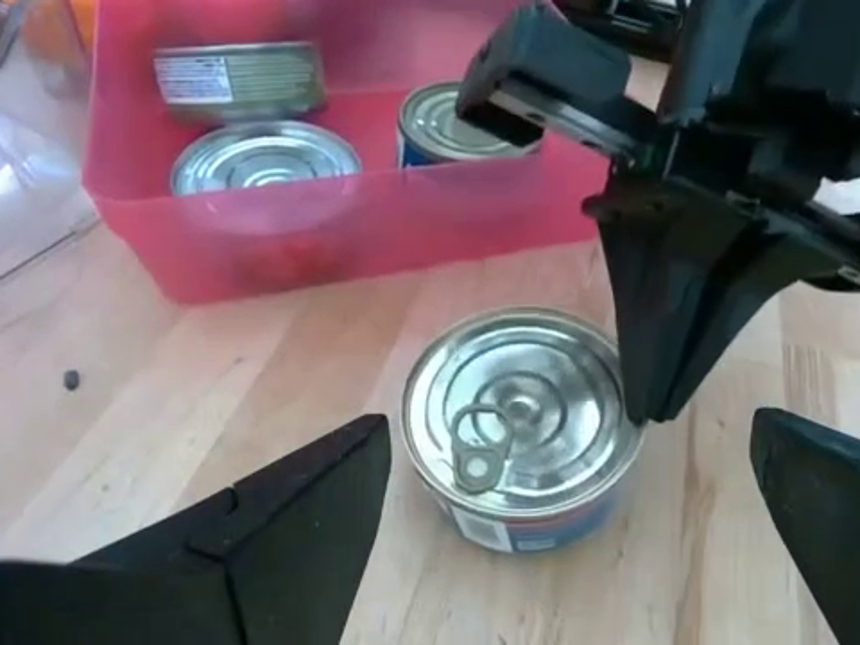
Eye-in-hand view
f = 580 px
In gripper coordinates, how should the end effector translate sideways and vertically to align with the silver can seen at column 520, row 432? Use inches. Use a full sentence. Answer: The in-plane displacement from the gripper axis to the silver can seen at column 520, row 432 amounts to 0.3 in to the left and 1.8 in down.
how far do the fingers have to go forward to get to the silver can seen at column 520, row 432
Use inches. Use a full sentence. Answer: The axial distance from the jaws to the silver can seen at column 520, row 432 is 3.0 in.
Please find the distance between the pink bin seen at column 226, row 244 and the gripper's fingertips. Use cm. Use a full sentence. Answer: The pink bin seen at column 226, row 244 is located 19.2 cm from the end effector's fingertips.
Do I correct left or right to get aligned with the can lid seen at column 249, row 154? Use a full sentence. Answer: To center on the can lid seen at column 249, row 154, the arm must translate left.
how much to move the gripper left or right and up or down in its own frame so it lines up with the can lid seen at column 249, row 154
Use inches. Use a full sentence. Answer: Aligning the claw with the can lid seen at column 249, row 154 in the gripper frame takes 5.5 in to the left and 1.5 in up.
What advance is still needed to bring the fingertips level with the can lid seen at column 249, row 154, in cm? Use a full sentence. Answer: The approach-axis offset between the TCP and the can lid seen at column 249, row 154 is 19.6 cm.
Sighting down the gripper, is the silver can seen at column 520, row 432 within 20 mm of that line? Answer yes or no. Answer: no
